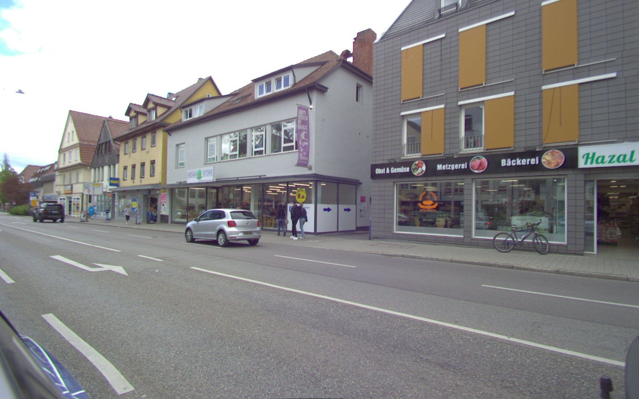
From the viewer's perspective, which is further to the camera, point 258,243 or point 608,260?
point 258,243

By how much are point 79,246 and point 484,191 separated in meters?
42.0

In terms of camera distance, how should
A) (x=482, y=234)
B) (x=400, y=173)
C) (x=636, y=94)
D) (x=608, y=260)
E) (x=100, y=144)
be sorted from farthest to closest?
(x=100, y=144) → (x=400, y=173) → (x=482, y=234) → (x=636, y=94) → (x=608, y=260)

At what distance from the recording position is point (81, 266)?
25.4 ft

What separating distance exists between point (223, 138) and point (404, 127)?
1443 centimetres

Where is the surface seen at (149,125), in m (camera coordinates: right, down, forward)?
(-15.06, -6.49, 30.23)

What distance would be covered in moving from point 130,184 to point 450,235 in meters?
32.5

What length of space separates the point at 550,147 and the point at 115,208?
39.5 meters

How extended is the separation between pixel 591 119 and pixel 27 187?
94.3 meters

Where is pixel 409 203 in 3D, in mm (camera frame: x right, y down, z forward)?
(4780, 245, 16766)

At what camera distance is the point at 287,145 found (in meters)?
19.7

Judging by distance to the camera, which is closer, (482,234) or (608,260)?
(608,260)

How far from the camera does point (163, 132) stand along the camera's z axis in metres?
30.2

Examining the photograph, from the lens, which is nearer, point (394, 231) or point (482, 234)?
point (482, 234)

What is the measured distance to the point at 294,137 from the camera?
19235 millimetres

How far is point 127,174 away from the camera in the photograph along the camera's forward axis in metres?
34.9

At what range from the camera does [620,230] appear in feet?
41.1

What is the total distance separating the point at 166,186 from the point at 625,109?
91.6 ft

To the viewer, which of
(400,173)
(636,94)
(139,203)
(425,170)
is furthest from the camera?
(139,203)

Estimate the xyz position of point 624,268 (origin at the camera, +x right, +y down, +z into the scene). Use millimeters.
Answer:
(7374, 1621, 7888)

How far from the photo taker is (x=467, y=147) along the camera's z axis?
12844mm

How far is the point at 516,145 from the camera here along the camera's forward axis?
11614mm

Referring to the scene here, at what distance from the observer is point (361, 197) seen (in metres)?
21.4
